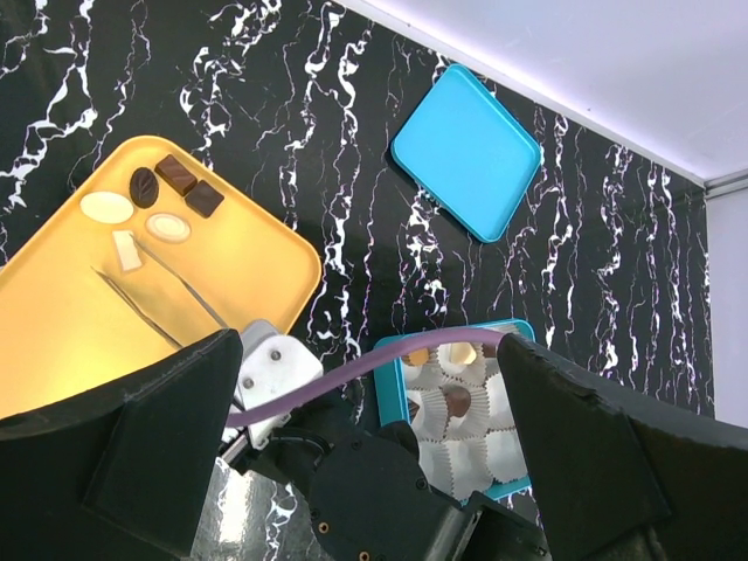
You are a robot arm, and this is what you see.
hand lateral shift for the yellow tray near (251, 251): 0.123 meters to the left
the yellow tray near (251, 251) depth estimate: 0.453 meters
